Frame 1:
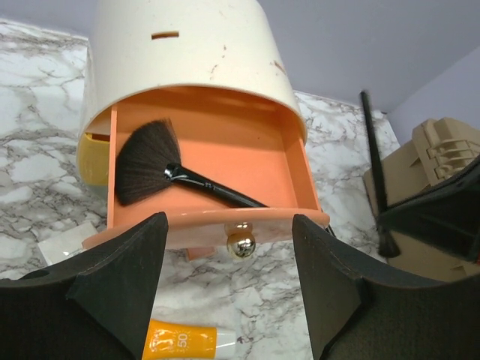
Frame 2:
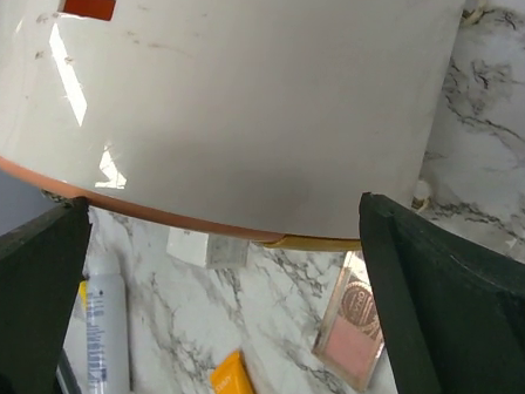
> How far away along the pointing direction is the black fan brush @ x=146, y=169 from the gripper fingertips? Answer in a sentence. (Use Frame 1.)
It's 3.2 inches.
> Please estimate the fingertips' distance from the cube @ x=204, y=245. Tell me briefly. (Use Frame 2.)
About 9.6 inches.
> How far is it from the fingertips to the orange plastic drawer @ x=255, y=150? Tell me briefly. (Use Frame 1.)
Close to 6.9 inches.
